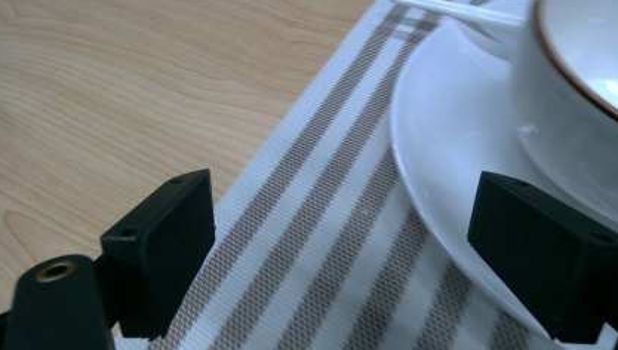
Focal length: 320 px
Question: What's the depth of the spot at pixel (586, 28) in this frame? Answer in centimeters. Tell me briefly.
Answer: I'd estimate 12.8 centimeters.

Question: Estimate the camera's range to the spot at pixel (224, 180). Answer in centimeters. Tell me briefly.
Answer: Roughly 16.6 centimeters from the viewpoint.

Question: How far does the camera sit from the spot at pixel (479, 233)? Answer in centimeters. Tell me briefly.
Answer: Roughly 9.1 centimeters from the viewpoint.

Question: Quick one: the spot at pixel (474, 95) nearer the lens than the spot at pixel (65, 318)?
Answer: no

